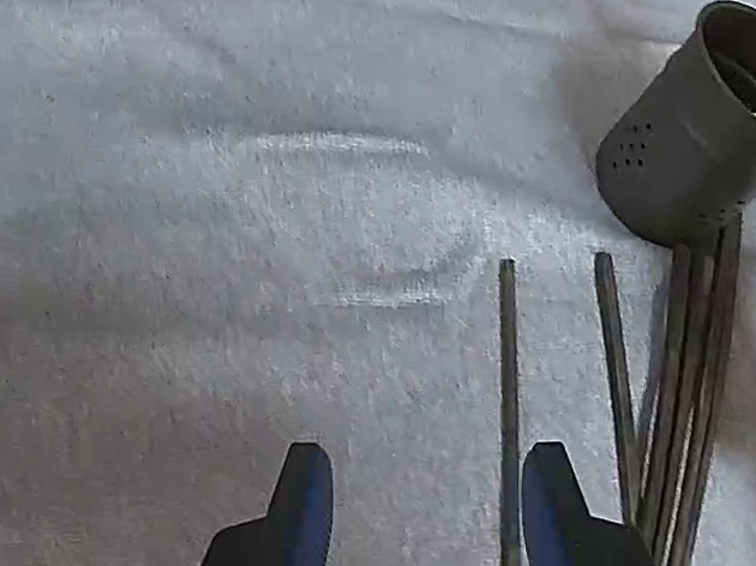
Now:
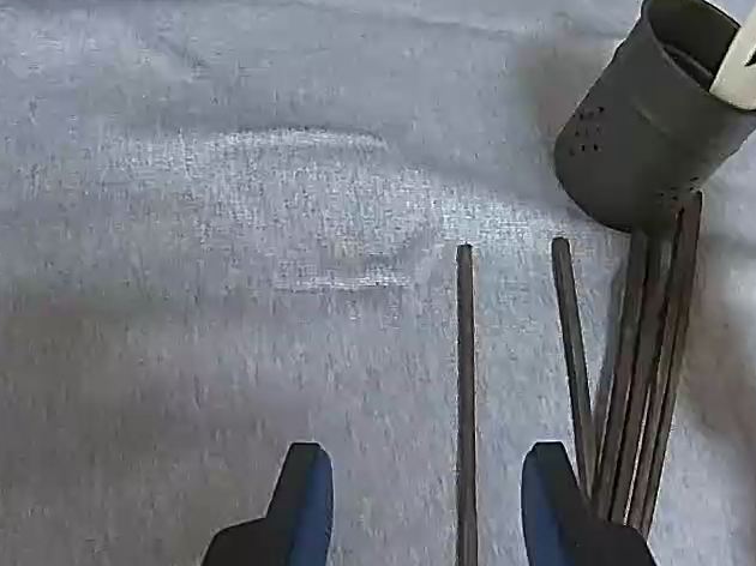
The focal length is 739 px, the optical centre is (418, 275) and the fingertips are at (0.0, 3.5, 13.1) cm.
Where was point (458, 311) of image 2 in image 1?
[501, 330]
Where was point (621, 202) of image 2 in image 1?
[664, 218]
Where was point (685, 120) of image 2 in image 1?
[735, 144]
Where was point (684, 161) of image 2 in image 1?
[731, 183]
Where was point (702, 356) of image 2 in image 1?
[742, 376]
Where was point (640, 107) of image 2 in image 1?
[689, 127]
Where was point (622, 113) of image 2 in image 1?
[669, 131]
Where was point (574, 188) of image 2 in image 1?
[615, 202]
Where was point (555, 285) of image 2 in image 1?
[598, 303]
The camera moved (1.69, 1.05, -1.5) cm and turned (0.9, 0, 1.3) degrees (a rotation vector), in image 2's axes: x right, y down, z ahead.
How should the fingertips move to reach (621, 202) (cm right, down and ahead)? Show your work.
Match in image 1: (664, 218)
Lens distortion: too large to triangulate
Estimated depth: about 34.2 cm
Right of the camera: about 9.7 cm
Down from the camera: about -3.5 cm
From the fingertips = (right, down, depth) - fingertips = (9.7, -3.5, 34.2) - (0.0, 3.5, 13.1) = (9.7, -7.0, 21.1) cm
Would closing now pinch that exact spot? no
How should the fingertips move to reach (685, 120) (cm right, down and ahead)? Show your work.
Match in image 1: (735, 144)
Lens distortion: too large to triangulate
Estimated depth: about 29.9 cm
Right of the camera: about 11.5 cm
Down from the camera: about -6.7 cm
From the fingertips = (right, down, depth) - fingertips = (11.5, -6.7, 29.9) - (0.0, 3.5, 13.1) = (11.5, -10.2, 16.8) cm
Would closing now pinch that exact spot? no
